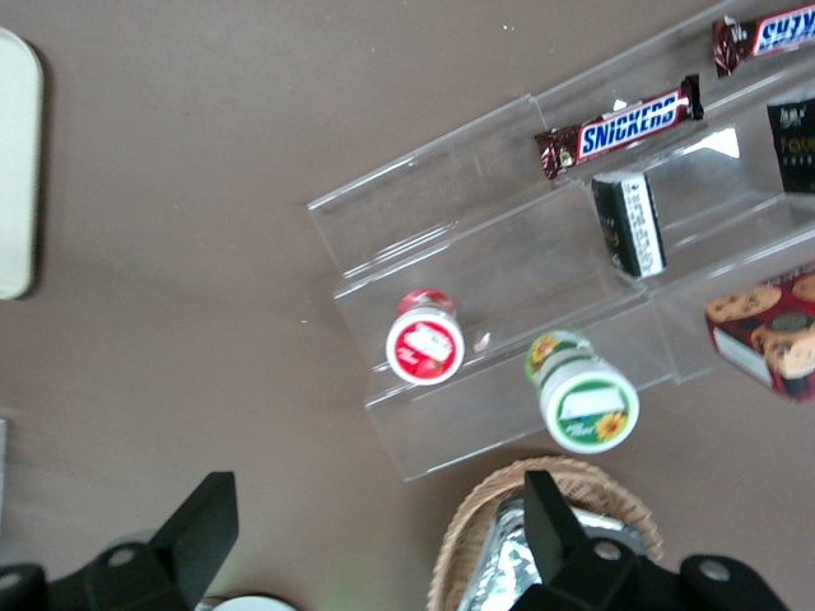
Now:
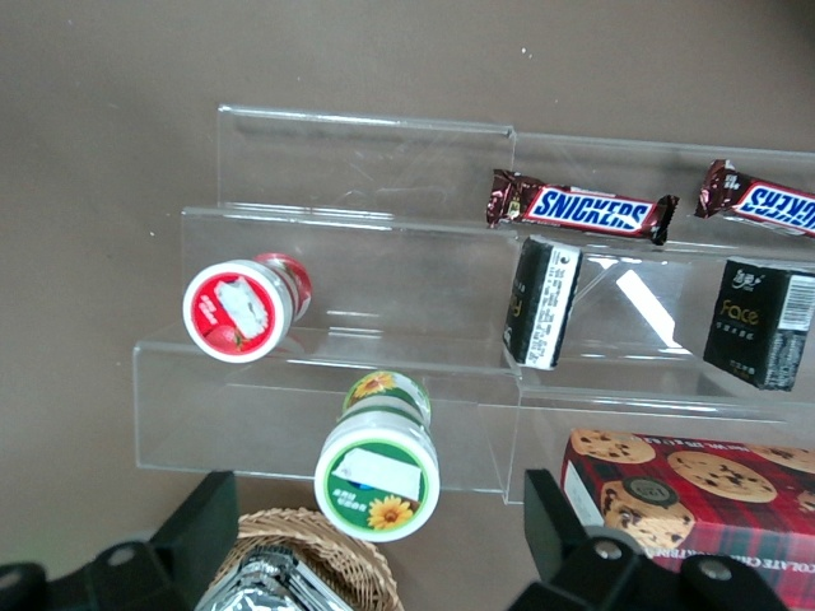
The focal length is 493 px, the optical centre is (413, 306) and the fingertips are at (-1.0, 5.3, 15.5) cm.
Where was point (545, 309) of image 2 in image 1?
[638, 230]
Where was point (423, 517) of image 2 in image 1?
[634, 416]
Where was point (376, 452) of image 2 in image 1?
[581, 391]
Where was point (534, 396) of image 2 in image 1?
[662, 297]
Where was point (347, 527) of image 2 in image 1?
[585, 448]
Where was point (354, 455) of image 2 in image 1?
[568, 400]
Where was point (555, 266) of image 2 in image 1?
[630, 195]
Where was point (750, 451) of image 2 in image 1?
out of view
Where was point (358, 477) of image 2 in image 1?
[578, 413]
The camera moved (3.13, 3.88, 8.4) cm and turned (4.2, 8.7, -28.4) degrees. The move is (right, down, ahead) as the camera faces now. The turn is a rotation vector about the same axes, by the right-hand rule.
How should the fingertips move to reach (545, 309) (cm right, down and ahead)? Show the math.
In image 1: (638, 230)
Lens distortion: small
Corrected for the turn = (638, 230) rotated by (-4.2, -8.7, 28.4) degrees = (555, 360)
Parallax in y = 360 - 309 = 51 px
Pixels from centre = 360 - 306 = 54 px
Depth = (focal length * move down - pixels from centre * move ahead) / parallax = (493 * 3.88 - 54 * 8.4) / 51 = (1912.84 - 453.6) / 51 = 1459.24 / 51 = 28.6 cm
Right of the camera = (x - centre x) * depth / focal length = (545 - 413) * 28.6 / 493 = 7.7 cm
Down from the camera = (y - centre y) * depth / focal length = (309 - 306) * 28.6 / 493 = 0.2 cm
Offset = (right, down, depth) - fingertips = (7.7, 0.2, 28.6) - (-1.0, 5.3, 15.5) = (8.7, -5.1, 13.1) cm
If I closed now, would that point be between the fingertips? no
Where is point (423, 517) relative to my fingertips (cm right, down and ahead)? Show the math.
In image 1: (634, 416)
Lens distortion: small
Corrected for the turn = (634, 416) rotated by (-4.2, -8.7, 28.4) degrees = (472, 521)
Parallax in x = 472 - 423 = 49 px
Pixels from centre = 472 - 413 = 59 px
Depth = (focal length * move right - pixels from centre * move ahead) / parallax = (493 * 3.13 - 59 * 8.4) / 49 = (1543.09 - 495.6) / 49 = 1047.49 / 49 = 21.4 cm
Right of the camera = (x - centre x) * depth / focal length = (423 - 413) * 21.4 / 493 = 0.4 cm
Down from the camera = (y - centre y) * depth / focal length = (517 - 306) * 21.4 / 493 = 9.2 cm
Offset = (right, down, depth) - fingertips = (0.4, 9.2, 21.4) - (-1.0, 5.3, 15.5) = (1.4, 3.9, 5.9) cm
If I closed now, would that point be between the fingertips? no
